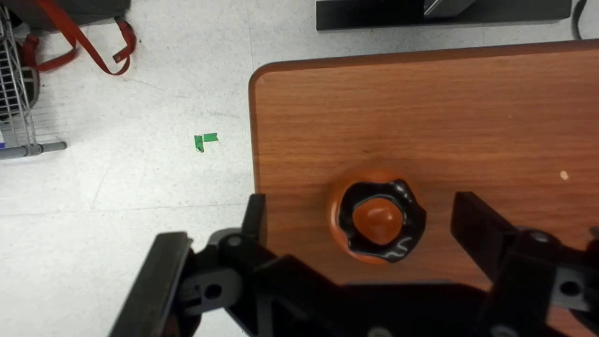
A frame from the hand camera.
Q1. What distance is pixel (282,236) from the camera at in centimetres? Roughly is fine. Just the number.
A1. 24

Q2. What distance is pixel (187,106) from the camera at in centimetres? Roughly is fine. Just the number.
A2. 102

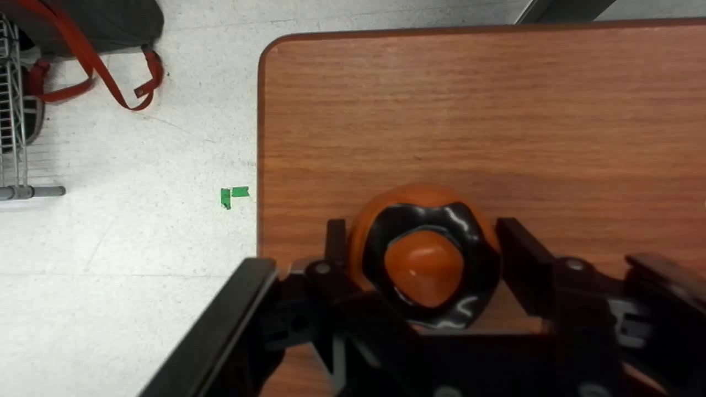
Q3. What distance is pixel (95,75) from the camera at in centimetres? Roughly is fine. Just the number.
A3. 102

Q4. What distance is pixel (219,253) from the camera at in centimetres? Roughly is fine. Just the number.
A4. 100

